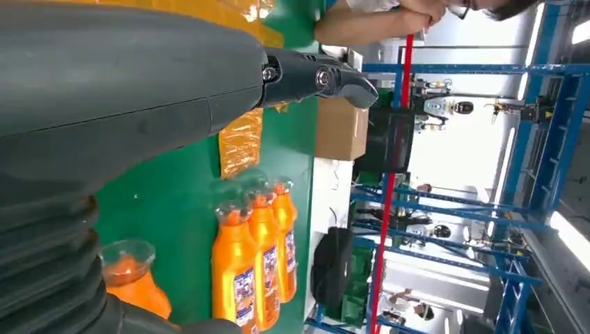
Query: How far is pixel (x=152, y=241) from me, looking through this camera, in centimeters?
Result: 37.1
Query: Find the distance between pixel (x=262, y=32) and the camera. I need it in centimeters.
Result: 56.0
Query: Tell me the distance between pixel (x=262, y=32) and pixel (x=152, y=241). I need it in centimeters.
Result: 41.3
